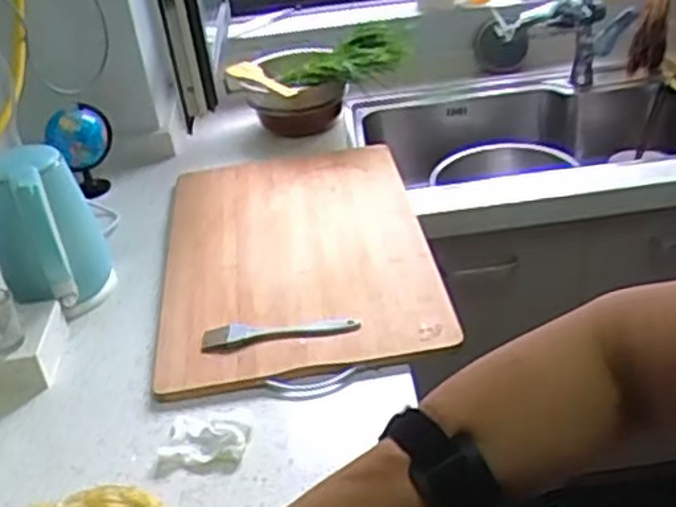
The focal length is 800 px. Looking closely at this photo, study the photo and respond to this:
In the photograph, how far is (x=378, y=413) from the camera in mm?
983

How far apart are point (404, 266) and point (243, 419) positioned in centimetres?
33.7

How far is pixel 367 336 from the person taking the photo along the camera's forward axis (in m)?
1.02

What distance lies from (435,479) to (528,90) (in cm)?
148.9

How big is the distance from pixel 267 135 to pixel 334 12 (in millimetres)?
337

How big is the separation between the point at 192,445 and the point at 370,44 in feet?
2.95

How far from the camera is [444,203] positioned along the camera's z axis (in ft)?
4.29

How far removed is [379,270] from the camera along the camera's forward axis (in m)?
1.13

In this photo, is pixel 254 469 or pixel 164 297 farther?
pixel 164 297

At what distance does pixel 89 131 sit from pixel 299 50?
481mm

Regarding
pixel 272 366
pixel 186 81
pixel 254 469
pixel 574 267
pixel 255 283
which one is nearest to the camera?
pixel 254 469

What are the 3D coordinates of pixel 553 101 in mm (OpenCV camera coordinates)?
(474, -335, 1760)

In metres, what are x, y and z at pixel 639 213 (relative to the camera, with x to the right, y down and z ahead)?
(0.513, -0.068, 1.361)

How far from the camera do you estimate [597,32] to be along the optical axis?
164.3 cm

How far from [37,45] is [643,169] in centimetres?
110.0

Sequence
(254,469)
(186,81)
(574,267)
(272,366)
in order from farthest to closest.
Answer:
1. (574,267)
2. (186,81)
3. (272,366)
4. (254,469)

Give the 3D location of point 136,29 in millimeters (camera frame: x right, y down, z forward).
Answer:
(-360, -400, 1443)

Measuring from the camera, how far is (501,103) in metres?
1.78

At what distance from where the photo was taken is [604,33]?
5.380 feet

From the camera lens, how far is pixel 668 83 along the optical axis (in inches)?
68.98

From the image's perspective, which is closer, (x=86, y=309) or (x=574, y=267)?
(x=86, y=309)

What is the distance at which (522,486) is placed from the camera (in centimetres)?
41.4

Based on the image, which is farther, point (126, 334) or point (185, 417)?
point (126, 334)
